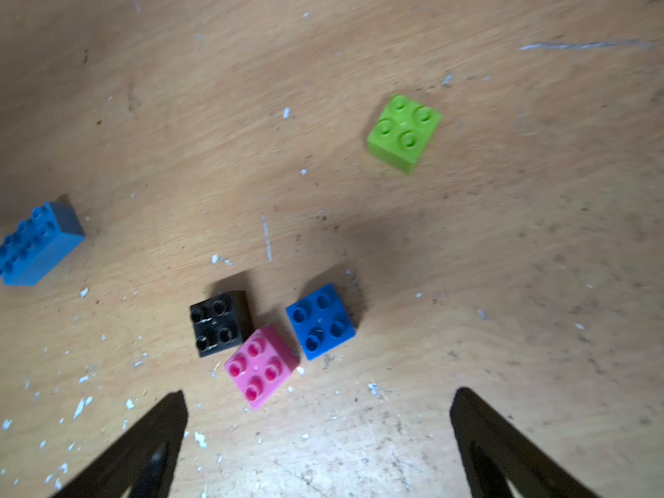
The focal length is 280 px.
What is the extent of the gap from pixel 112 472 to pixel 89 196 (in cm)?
23.8

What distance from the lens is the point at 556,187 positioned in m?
0.171

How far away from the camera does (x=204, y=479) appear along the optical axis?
17.8cm

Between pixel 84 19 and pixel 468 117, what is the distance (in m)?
0.350

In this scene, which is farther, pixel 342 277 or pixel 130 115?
pixel 130 115

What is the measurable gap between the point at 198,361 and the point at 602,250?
0.251m

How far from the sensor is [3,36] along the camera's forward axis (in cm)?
25.9

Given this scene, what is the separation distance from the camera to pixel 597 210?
166 millimetres

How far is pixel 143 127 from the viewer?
220 millimetres

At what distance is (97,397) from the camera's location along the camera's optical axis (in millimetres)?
196

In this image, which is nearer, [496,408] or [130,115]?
[496,408]

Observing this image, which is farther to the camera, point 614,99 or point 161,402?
point 614,99

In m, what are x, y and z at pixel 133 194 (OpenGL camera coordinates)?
(-0.161, 0.041, -0.213)

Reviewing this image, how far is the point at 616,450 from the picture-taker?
15.2 centimetres

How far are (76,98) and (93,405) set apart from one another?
246mm

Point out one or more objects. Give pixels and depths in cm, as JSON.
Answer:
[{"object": "green brick", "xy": [404, 134], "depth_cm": 16.2}, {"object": "black brick", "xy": [220, 323], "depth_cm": 16.9}, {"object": "dark blue brick", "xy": [320, 321], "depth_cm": 16.1}, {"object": "pink brick", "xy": [261, 366], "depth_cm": 16.2}]

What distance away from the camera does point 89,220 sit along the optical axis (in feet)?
0.711

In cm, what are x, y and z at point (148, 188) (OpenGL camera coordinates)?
(-14.7, 4.5, -21.1)
